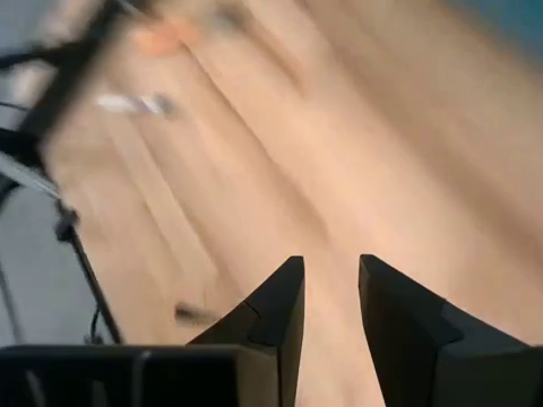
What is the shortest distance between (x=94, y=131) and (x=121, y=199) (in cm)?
14.1

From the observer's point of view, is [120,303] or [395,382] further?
[120,303]

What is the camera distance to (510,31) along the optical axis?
0.300 meters

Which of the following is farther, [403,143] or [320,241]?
[320,241]

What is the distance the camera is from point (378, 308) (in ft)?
0.286

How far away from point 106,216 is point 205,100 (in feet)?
0.795

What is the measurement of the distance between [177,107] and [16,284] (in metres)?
0.476

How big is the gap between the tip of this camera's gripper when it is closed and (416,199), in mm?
252

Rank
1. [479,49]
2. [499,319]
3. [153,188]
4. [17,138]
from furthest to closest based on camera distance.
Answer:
[17,138] > [153,188] > [479,49] > [499,319]

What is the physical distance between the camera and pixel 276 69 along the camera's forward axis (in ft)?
1.426

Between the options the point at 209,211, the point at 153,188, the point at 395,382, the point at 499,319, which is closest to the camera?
the point at 395,382

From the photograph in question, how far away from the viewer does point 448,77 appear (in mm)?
326

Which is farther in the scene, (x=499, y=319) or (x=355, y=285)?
(x=355, y=285)

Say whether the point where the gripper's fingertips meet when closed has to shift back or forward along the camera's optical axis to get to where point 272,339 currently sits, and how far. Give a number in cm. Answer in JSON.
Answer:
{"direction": "back", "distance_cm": 4.8}

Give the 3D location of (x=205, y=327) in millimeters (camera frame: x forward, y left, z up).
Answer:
(449, 79, -150)

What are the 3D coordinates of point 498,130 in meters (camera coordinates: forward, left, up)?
(0.299, -0.195, 0.063)

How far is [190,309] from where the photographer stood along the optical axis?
1.530 feet

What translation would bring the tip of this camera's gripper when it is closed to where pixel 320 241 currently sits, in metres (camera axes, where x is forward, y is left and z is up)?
(0.271, -0.032, -0.020)

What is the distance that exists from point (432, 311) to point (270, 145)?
371 mm

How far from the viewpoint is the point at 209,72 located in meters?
0.493

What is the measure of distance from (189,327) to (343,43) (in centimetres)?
38.0

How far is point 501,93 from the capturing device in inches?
11.82

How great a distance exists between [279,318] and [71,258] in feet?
2.108

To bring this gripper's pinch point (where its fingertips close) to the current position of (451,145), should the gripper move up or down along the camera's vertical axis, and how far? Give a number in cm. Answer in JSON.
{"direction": "up", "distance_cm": 7.2}

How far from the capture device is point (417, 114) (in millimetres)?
338

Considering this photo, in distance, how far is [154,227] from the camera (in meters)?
0.518

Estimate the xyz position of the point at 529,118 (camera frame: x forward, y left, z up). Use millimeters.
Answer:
(287, -215, 71)
